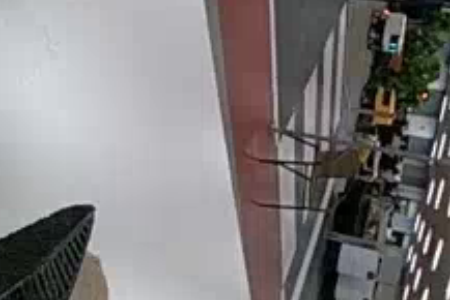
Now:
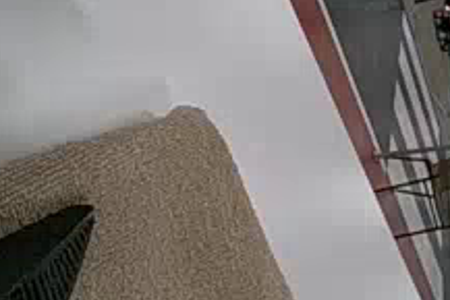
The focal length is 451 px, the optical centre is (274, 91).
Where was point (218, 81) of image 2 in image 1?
[106, 93]
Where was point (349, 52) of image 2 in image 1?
[281, 26]
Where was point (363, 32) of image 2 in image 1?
[301, 10]
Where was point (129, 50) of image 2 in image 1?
[27, 67]
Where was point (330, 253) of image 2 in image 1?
[169, 240]
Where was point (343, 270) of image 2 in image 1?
[177, 254]
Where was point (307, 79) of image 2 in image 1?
[199, 90]
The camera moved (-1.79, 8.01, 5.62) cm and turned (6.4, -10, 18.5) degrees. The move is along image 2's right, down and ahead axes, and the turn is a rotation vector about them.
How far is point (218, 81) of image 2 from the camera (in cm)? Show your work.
Same point in image 1: (106, 93)
Lens distortion: small
With the camera's turn undone = (106, 93) rotated by (-6.4, 10, -18.5) degrees = (205, 181)
Disparity in y = 181 - 81 = 100 px
Pixels from centre = 181 - 91 = 90 px
Depth = (focal length * move down - pixels from centre * move ahead) / disparity = (451 * 8.01 - 90 * 5.62) / 100 = (3612.51 - 505.8) / 100 = 3106.71 / 100 = 31.1 cm
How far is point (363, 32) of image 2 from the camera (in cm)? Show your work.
Same point in image 1: (301, 10)
Lens distortion: small
With the camera's turn undone = (301, 10) rotated by (-6.4, 10, -18.5) degrees = (360, 42)
Disparity in y = 42 - 32 = 10 px
Pixels from centre = 42 - 91 = -49 px
Depth = (focal length * move down - pixels from centre * move ahead) / disparity = (451 * 8.01 - (-49) * 5.62) / 10 = (3612.51 - (-275.38)) / 10 = 3887.89 / 10 = 388.8 cm
